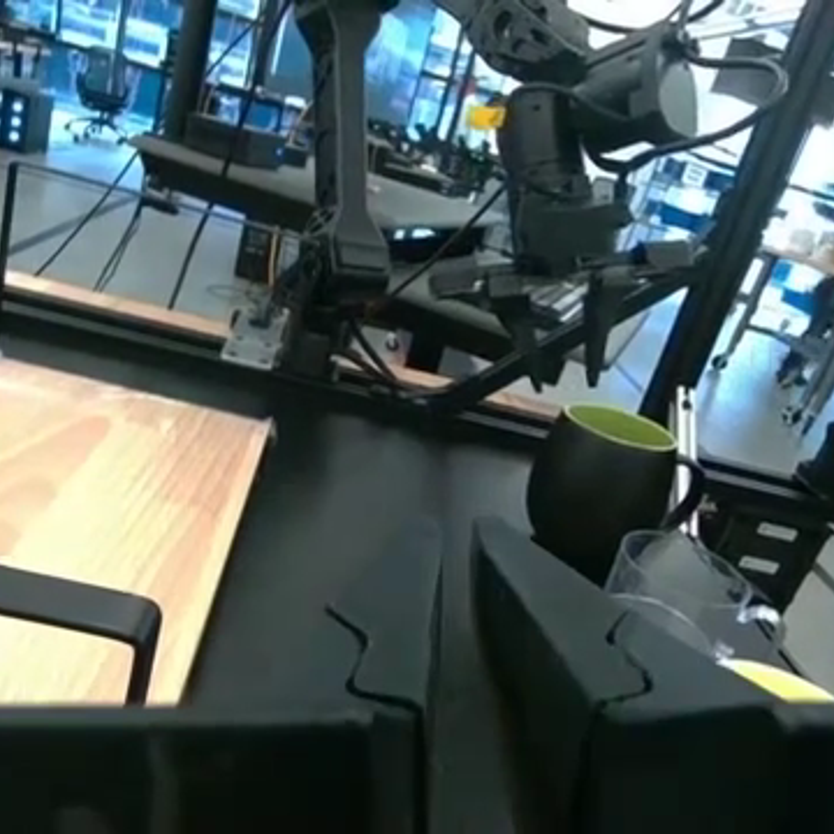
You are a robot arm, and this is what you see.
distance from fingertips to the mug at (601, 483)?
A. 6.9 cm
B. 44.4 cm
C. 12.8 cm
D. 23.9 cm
B
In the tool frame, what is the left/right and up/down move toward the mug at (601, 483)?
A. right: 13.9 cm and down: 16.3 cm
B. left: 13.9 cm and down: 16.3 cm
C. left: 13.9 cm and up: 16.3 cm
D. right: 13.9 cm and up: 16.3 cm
A
